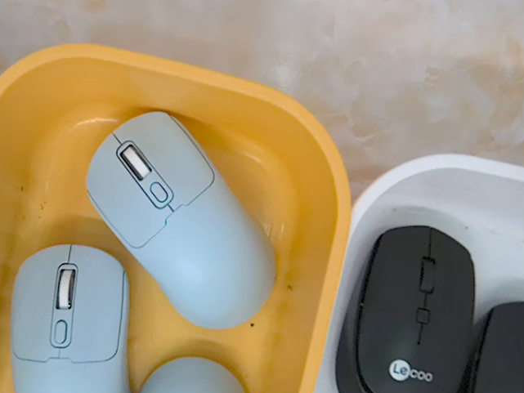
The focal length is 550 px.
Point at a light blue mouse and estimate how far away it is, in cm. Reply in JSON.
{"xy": [69, 288], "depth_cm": 26.5}
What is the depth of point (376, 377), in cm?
26.6
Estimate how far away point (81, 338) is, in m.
0.259
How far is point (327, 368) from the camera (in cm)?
29.2
